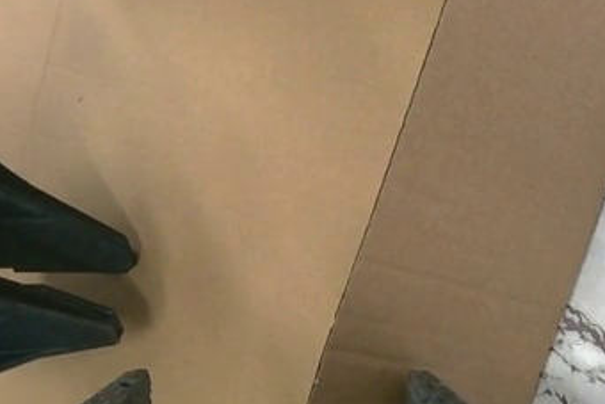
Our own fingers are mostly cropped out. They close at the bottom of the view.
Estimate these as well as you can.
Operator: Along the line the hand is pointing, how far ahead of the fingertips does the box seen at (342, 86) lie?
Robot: 9.6 centimeters
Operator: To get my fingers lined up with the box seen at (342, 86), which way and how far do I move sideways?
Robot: Right by 1.8 centimeters
